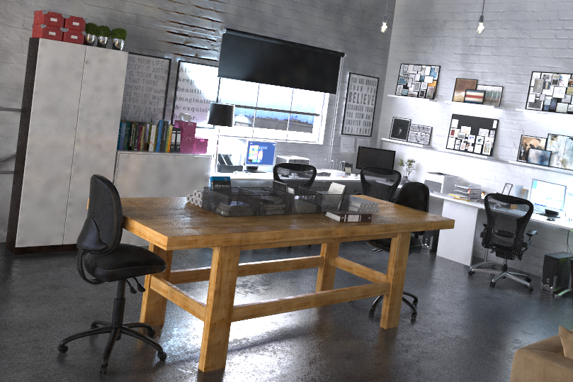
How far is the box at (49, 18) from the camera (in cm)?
600.5
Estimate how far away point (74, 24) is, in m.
6.084
